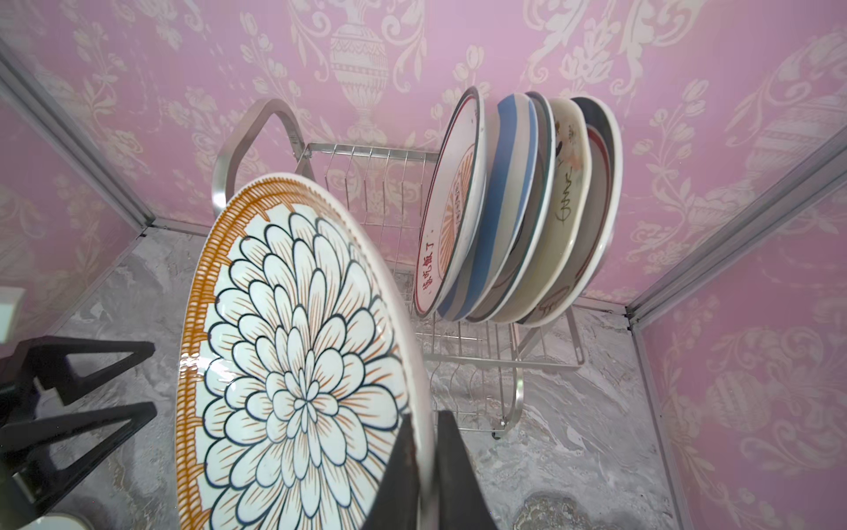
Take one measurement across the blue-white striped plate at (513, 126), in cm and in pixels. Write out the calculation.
Real size: about 16.9 cm
Opposite edges: (467, 315), (523, 94)
Apparent size = sqrt((523 - 467)^2 + (315 - 94)^2) = 228 px
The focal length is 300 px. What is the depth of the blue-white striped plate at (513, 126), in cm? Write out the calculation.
Depth = focal length * real size / apparent size = 300 * 16.9 / 228 = 22.2 cm
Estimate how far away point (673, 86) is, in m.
0.351
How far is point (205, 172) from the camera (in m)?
0.609
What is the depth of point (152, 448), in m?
0.465
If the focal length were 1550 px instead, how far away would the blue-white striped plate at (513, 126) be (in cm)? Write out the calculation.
Depth = focal length * real size / apparent size = 1550 * 16.9 / 228 = 114.9 cm
